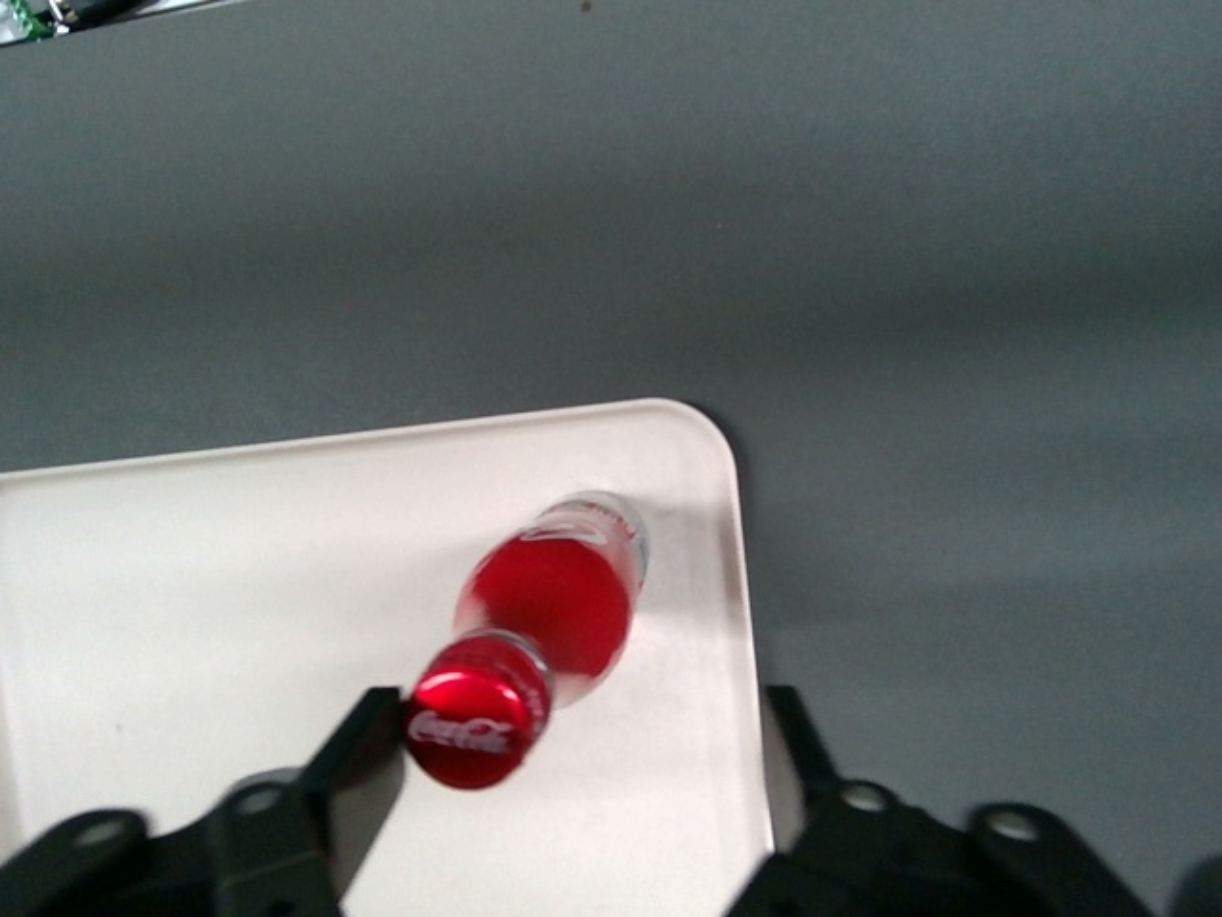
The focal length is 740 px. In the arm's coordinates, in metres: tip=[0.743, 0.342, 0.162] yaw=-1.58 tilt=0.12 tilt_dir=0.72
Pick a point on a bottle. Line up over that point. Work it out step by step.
Bottle: at (545, 621)
Going straight down, the gripper lands at: (599, 646)
Offset right in the picture ≈ -0.012 m
Offset up in the picture ≈ 0.011 m
Picture right, in the arm's axes = (cos(yaw), sin(yaw)) = (cos(-1.58), sin(-1.58)) = (-0.009, -1.000)
Picture up, in the arm's axes = (-sin(yaw), cos(yaw)) = (1.000, -0.009)
Move = offset right × picture right + offset up × picture up = -0.012 × (-0.009, -1.000) + 0.011 × (1.000, -0.009) = (0.011, 0.012) m
New position = tip + move = (0.743, 0.342) + (0.011, 0.012) = (0.754, 0.354) m
Length of the move = √(0.011² + 0.012²) = 0.016 m
Lined up already (within 0.02 m)? 0.016 < 0.02, so yes
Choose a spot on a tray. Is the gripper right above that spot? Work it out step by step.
Tray: at (191, 574)
Going straight down, the gripper lands at: (599, 646)
Offset right in the picture ≈ -0.211 m
Offset up in the picture ≈ -0.004 m
Picture right, in the arm's axes = (cos(yaw), sin(yaw)) = (cos(-1.58), sin(-1.58)) = (-0.009, -1.000)
Picture up, in the arm's axes = (-sin(yaw), cos(yaw)) = (1.000, -0.009)
Move = offset right × picture right + offset up × picture up = -0.211 × (-0.009, -1.000) + (-0.004) × (1.000, -0.009) = (-0.002, 0.211) m
New position = tip + move = (0.743, 0.342) + (-0.002, 0.211) = (0.741, 0.553) m
Length of the move = √((-0.002)² + 0.211²) = 0.211 m
Lined up (within 0.02 m)? 0.211 ≥ 0.02, so no
